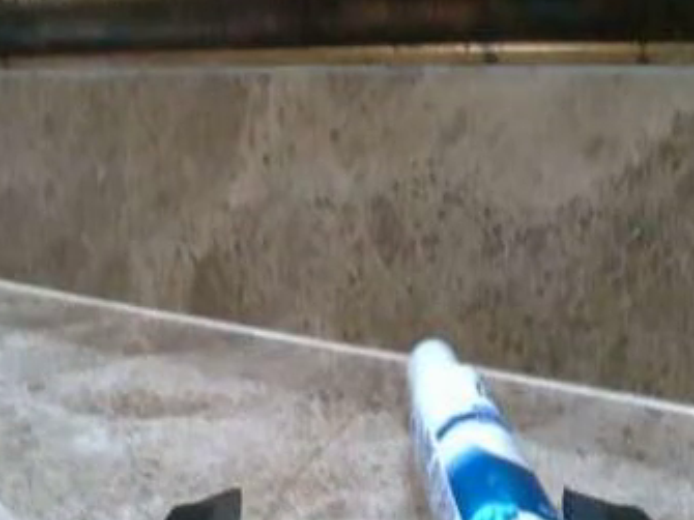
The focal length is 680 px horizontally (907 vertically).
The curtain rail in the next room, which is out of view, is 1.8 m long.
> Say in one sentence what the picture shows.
The picture shows a slightly blurry view of a white-and-blue tube-shaped item on a mottled, stone-like surface next to a brown vertical surface.
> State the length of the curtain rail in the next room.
The curtain rail is 1.8 m long.
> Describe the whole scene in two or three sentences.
A white-and-blue tube-shaped item lies on a mottled beige and grey surface, in front of a brown stone-like vertical surface with a pale line along its base. A dark strip runs across the top of the view. Dark tips, likely the gripper's fingers, show at the bottom edge.
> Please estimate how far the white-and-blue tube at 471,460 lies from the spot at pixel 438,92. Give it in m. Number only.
0.163
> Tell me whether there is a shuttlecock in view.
No, there isn't.
